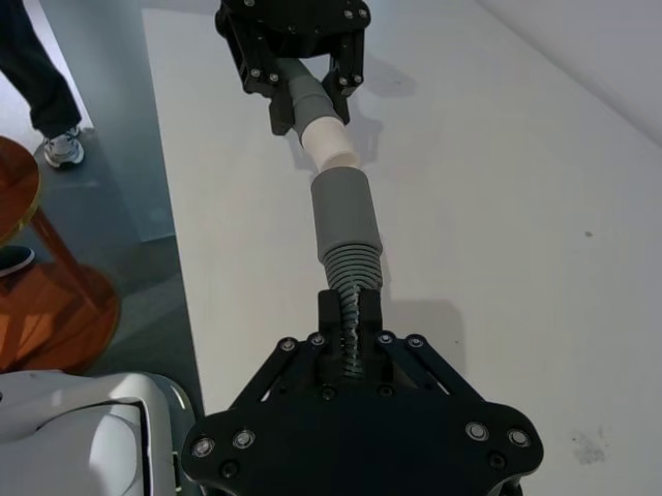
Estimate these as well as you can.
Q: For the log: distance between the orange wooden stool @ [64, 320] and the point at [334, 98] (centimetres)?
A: approx 105.1 centimetres
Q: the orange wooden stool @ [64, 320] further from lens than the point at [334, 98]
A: yes
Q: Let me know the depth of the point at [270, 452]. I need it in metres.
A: Estimated at 0.100 metres.
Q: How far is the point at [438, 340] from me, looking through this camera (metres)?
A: Roughly 0.272 metres from the viewpoint.
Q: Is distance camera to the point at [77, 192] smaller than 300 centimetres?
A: yes
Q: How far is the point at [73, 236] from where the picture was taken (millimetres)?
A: Roughly 1222 millimetres.
